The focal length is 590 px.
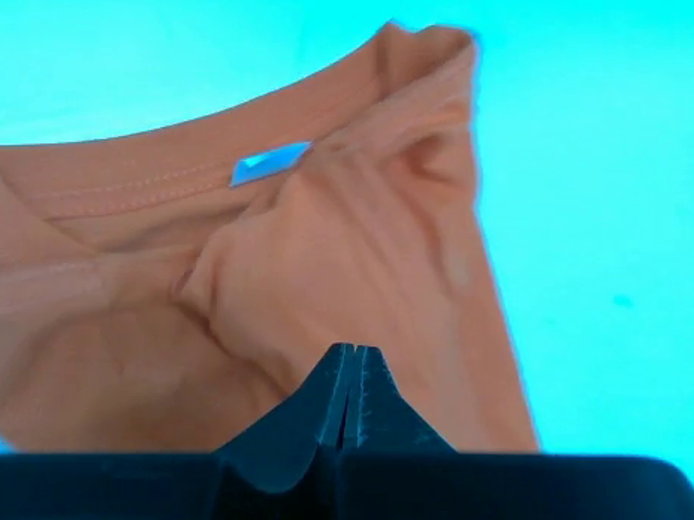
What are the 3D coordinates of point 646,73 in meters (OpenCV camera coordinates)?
(0.169, -0.105, 0.327)

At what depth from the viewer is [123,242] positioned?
22.2 centimetres

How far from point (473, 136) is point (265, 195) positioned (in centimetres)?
10.8

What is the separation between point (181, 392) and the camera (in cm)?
22.5

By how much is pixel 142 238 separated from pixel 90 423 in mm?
71

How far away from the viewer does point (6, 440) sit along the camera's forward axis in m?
0.205

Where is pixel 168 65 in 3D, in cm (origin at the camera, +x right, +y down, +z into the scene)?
(-6.8, -7.4, 23.1)

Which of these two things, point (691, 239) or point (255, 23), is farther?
point (691, 239)

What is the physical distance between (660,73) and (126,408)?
1.073 ft

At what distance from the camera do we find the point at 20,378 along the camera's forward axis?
0.206 metres

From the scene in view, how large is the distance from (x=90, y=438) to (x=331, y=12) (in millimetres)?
196

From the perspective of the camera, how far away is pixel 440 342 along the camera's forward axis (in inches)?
10.53

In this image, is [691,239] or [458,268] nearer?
[458,268]

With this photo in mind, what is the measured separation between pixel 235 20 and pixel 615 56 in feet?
0.676

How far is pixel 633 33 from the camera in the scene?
0.323 metres

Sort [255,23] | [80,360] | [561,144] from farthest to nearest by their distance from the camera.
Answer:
[561,144]
[255,23]
[80,360]

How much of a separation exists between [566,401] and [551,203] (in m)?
0.105

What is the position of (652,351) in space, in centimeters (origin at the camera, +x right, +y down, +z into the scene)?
(17.7, 5.3, 32.8)

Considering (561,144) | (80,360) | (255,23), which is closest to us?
(80,360)

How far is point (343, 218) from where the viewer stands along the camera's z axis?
0.809 ft

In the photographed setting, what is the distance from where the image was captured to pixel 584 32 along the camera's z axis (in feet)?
1.015

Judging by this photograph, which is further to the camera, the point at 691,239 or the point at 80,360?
the point at 691,239

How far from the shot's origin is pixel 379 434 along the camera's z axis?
8.7 cm
